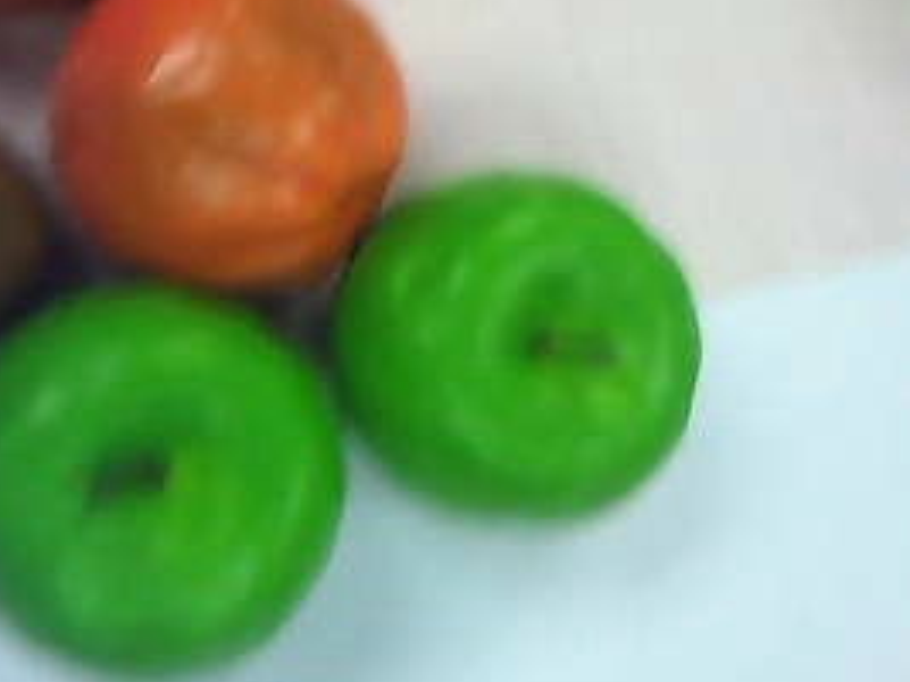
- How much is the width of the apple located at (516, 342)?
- approx. 7.6 cm
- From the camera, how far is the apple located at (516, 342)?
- approx. 31.0 cm
